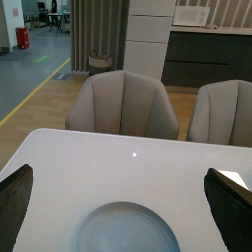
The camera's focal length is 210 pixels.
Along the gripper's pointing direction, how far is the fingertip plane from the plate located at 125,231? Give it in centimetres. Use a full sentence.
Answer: Moving straight along its axis, the tool tip reaches the level of the plate located at 125,231 after 20.4 cm.
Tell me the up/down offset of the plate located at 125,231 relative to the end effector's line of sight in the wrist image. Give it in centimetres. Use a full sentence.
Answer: According to the wrist camera, the plate located at 125,231 sits relative to the claw's center line at 35.1 cm down.
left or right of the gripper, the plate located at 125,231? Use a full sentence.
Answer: To grasp the plate located at 125,231, the jaws have to slide right.
